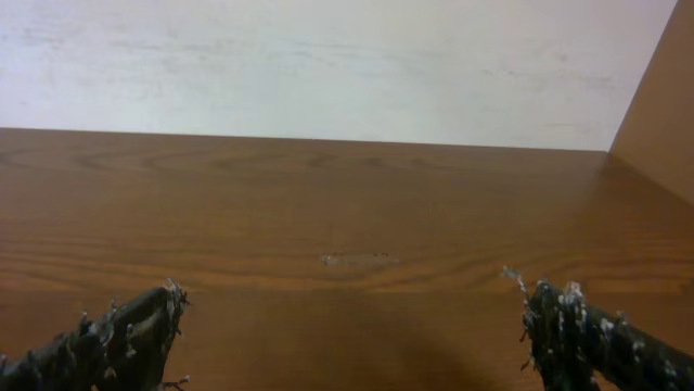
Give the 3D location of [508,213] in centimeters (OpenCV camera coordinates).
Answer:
(21.3, 2.5, 45.4)

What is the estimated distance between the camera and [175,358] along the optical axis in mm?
256

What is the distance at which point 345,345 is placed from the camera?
0.275 meters

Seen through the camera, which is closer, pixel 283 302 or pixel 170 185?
pixel 283 302

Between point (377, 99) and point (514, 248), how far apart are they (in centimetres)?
32.1

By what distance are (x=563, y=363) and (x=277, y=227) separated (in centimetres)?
34.0

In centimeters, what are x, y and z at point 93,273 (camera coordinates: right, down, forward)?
(-23.0, 7.3, 32.1)

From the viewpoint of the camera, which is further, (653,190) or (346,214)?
(653,190)

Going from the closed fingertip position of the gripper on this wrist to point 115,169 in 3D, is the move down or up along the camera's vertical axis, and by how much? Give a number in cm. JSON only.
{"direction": "up", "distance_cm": 6.7}

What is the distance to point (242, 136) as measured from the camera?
60.4cm

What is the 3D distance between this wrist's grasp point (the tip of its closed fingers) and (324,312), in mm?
217

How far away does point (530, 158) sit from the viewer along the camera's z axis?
61.0 centimetres

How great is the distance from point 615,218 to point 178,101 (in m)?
0.661

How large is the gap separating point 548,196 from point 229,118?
1.665ft

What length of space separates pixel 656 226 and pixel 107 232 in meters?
0.658

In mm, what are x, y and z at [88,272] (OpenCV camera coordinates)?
(-235, 72, 322)

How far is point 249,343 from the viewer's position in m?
0.271

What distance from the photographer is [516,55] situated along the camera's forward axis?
56.4cm

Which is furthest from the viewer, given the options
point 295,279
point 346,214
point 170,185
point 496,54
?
point 496,54

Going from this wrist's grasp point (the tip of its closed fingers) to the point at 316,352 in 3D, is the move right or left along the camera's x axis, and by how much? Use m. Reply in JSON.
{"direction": "left", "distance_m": 0.021}

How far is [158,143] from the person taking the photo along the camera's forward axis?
55.9 cm

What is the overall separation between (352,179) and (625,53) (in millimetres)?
501

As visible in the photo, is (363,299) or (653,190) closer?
(363,299)

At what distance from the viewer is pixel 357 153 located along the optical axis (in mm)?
576

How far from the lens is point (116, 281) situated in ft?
1.030

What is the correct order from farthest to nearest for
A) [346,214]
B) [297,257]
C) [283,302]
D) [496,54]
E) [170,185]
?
[496,54] → [170,185] → [346,214] → [297,257] → [283,302]

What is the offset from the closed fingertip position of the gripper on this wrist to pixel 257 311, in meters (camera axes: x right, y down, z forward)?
(-0.073, 0.064, 0.202)
